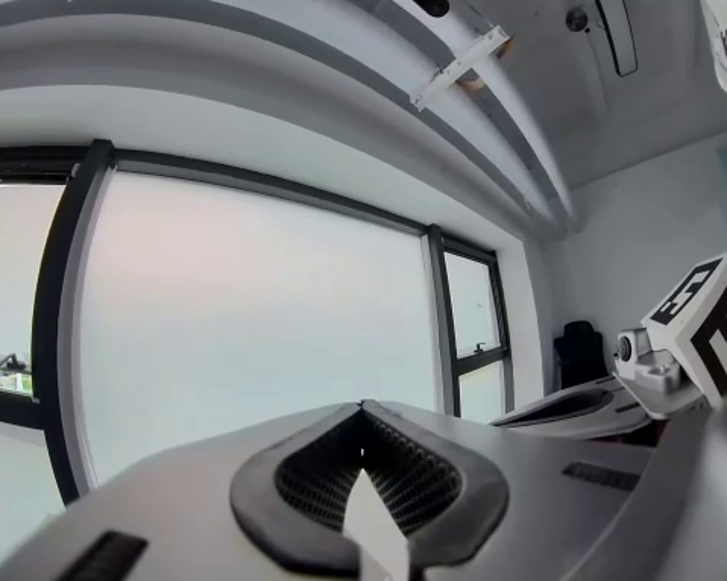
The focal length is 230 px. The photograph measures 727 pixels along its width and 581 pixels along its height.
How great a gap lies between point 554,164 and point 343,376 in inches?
65.93

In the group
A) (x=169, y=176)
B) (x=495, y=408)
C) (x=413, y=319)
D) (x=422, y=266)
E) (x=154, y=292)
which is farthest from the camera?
(x=495, y=408)

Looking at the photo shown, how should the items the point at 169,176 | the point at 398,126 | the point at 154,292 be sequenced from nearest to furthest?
the point at 154,292 → the point at 169,176 → the point at 398,126

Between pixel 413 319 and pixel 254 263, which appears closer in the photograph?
pixel 254 263

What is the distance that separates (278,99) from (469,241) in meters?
1.57

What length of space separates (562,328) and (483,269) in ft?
4.37

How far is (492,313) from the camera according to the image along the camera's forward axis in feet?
5.94

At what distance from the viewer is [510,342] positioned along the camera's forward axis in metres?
1.77

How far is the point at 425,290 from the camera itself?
1364mm

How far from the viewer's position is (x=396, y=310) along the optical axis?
118.8cm

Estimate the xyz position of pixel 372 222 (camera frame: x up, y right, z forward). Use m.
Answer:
(0.369, 0.050, 1.204)

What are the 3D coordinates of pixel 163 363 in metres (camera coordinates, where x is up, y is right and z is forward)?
(-0.229, -0.627, 0.559)

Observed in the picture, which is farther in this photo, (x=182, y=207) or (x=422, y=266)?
(x=422, y=266)

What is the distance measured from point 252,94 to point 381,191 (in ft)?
2.17

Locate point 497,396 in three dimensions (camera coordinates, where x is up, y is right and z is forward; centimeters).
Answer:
(-89.0, 112.6, 167.4)

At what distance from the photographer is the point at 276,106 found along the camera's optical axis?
581 millimetres

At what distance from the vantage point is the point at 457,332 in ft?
4.70

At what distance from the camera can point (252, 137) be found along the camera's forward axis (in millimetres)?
631

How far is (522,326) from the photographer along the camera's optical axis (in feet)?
5.56

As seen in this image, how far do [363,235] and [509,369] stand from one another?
168.9 cm

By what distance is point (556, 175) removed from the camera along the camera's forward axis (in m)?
1.14

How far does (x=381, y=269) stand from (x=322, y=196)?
467mm

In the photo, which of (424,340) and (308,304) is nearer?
(308,304)
